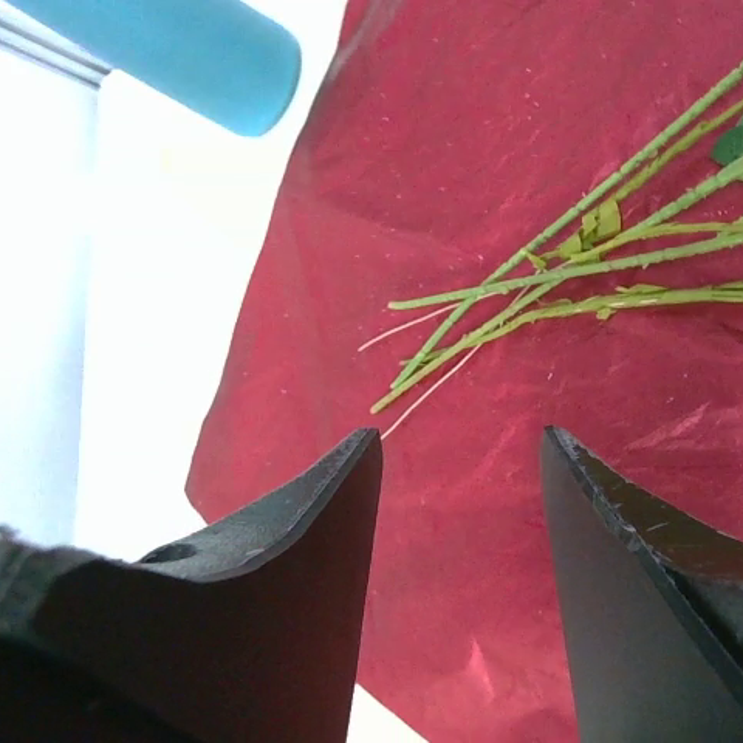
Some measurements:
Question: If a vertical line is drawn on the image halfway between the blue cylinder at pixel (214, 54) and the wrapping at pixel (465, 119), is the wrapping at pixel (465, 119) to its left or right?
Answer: Right

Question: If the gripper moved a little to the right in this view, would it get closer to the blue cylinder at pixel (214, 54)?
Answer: No

